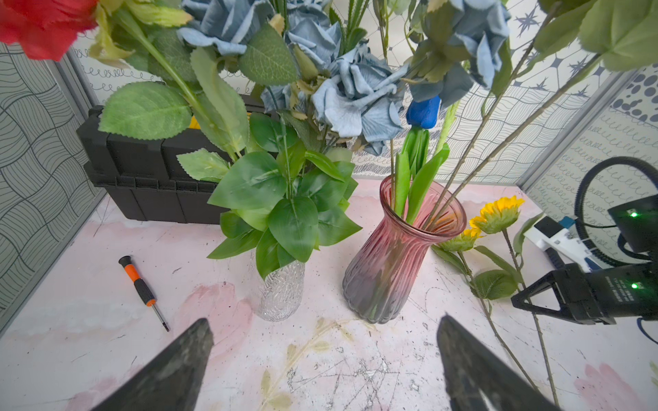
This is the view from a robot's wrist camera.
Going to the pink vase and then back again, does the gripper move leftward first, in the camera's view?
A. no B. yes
A
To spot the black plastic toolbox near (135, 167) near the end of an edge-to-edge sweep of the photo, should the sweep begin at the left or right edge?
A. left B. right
B
